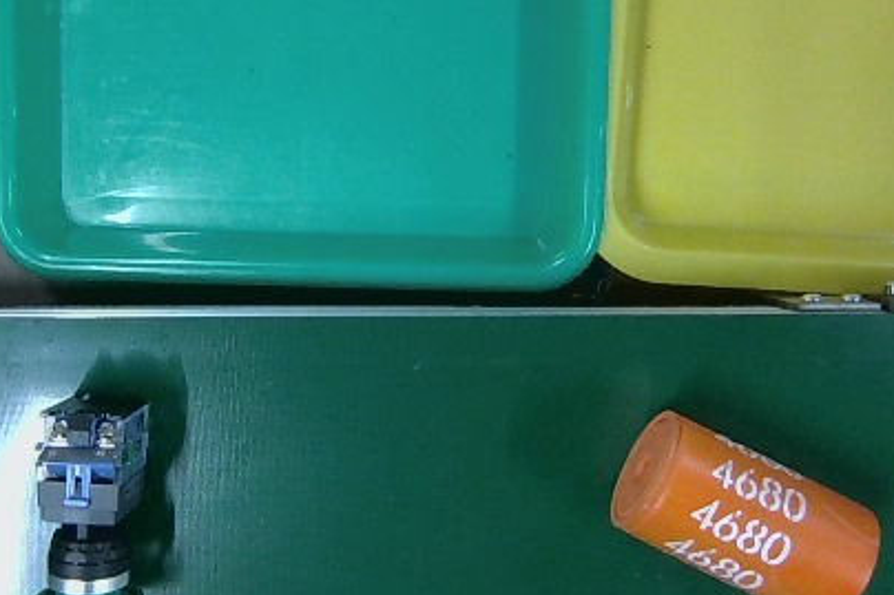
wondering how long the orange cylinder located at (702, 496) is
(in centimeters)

Roughly 9.0 cm.

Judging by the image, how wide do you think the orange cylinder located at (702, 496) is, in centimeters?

Best guess: 4.5 cm.

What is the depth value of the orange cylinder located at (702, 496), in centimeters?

The depth is 34.8 cm.

